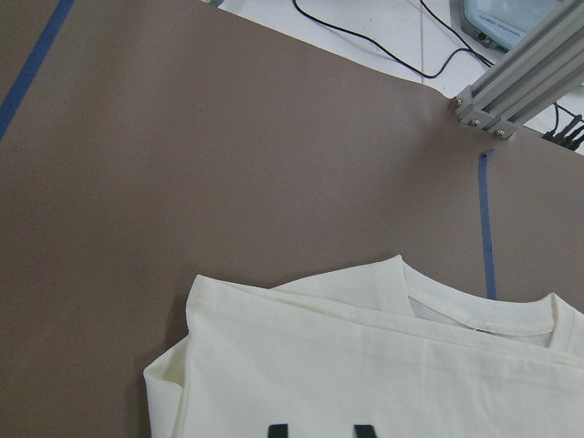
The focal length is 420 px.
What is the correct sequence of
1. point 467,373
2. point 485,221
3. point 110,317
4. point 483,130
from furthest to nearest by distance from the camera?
point 483,130 → point 485,221 → point 467,373 → point 110,317

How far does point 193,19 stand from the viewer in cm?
37.0

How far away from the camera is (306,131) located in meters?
0.37

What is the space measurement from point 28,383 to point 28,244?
0.08 m

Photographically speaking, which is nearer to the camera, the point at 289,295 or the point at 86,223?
the point at 86,223

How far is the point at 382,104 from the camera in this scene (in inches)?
16.25

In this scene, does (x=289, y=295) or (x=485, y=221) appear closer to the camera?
(x=289, y=295)

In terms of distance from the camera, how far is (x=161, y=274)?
0.28 meters

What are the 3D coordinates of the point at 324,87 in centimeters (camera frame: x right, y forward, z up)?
(3.0, 39.4, 12.5)

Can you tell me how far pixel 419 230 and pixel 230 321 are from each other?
18.5 cm

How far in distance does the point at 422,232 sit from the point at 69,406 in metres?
0.29

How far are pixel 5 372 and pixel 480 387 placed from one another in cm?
32.1

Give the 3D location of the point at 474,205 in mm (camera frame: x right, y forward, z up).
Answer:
(173, 404, 15)

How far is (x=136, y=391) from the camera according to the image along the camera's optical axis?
0.809 feet

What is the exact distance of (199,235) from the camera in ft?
0.97

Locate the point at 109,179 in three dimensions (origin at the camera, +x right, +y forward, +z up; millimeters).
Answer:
(-124, 289, 29)

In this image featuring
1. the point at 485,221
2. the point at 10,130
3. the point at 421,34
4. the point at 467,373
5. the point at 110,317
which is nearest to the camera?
the point at 110,317

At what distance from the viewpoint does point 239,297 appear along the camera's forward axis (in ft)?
0.94

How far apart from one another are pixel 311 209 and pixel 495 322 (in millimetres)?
185

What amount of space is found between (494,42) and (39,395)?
2.526 feet

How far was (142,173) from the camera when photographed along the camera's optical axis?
11.78 inches

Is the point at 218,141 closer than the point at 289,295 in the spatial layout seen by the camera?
No

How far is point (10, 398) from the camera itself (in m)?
0.22
